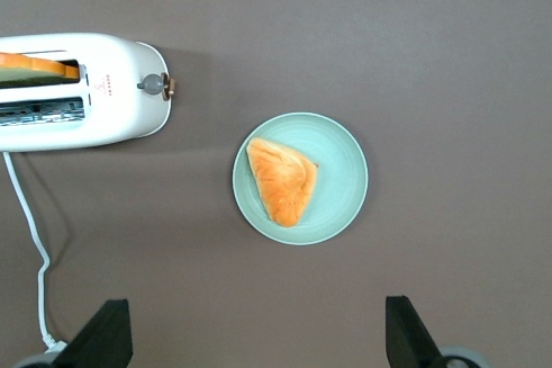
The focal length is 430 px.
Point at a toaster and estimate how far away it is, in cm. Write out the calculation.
Location: (118, 101)
Edges: (53, 34), (60, 149)
Span in pixels = sqrt((60 - 53)^2 + (149 - 34)^2) = 115 px
Actual span: about 12.9 cm
Distance from the camera = focal length * actual span / span in pixels = 430 * 12.9 / 115 = 48.2 cm
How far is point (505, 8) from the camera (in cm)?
64.4
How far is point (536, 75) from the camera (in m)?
0.658
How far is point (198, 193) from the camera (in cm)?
66.6
